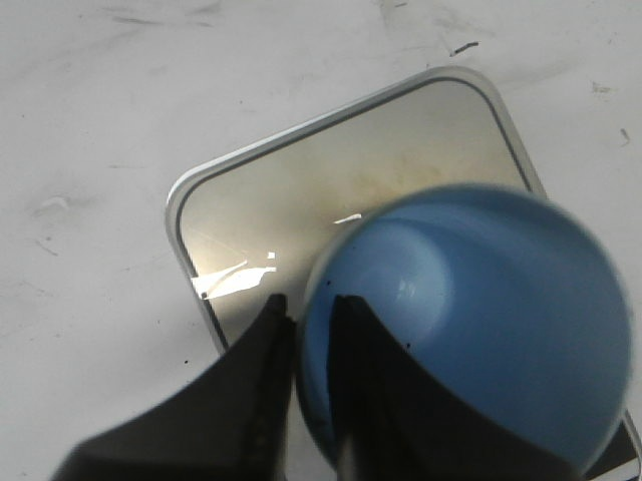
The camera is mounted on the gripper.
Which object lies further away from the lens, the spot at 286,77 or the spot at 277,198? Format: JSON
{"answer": "spot at 286,77"}
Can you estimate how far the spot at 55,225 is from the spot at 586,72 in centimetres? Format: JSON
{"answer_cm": 25.7}
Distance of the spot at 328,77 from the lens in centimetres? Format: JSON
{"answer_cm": 23.1}
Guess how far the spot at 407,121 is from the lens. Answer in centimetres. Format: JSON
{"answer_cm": 19.3}
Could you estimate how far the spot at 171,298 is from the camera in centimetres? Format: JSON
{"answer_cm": 22.2}
